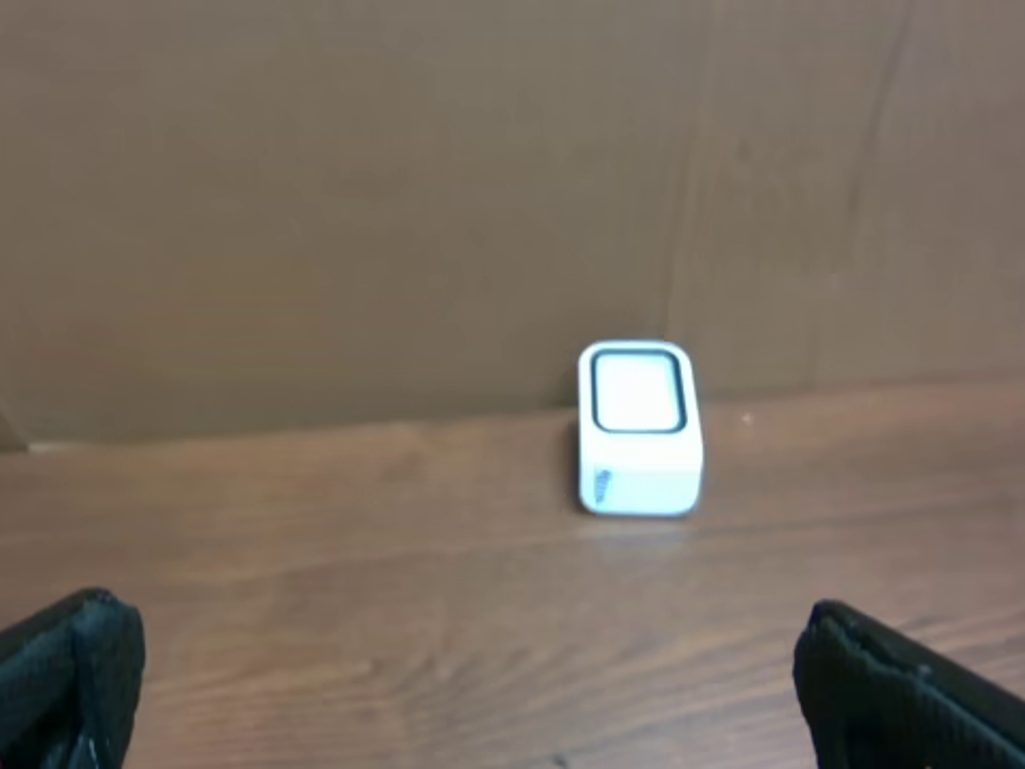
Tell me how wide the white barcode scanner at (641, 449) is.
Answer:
Something like 90 mm.
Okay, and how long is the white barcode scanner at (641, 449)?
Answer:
About 142 mm, I think.
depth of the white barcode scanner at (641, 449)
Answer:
519 mm.
